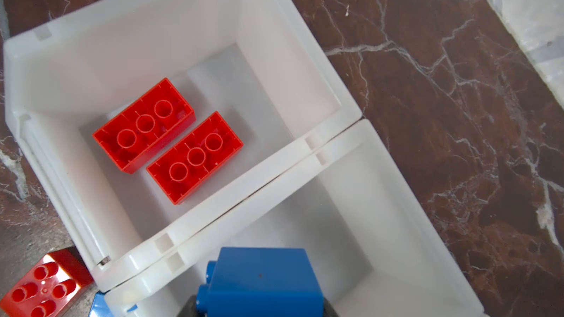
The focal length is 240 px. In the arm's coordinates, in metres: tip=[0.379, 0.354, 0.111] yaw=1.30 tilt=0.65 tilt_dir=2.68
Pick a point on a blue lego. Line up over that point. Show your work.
Blue lego: pixel (265, 297)
Spot straight below the gripper: (251, 306)
Gap right in the image ≈ 0.002 m
Gap up in the image ≈ 0.009 m
Image right, in the arm's axes = (cos(yaw), sin(yaw)) = (cos(1.30), sin(1.30)) = (0.267, 0.964)
Image up, in the arm's axes = (-sin(yaw), cos(yaw)) = (-0.964, 0.267)
Move = gap right × image right + gap up × image up = 0.002 × (0.267, 0.964) + 0.009 × (-0.964, 0.267) = (-0.008, 0.004) m
New position = tip + move = (0.379, 0.354) + (-0.008, 0.004) = (0.371, 0.358) m
Length of the move = √((-0.008)² + 0.004²) = 0.009 m
Lined up already (within 0.02 m)? 0.009 < 0.02, so yes
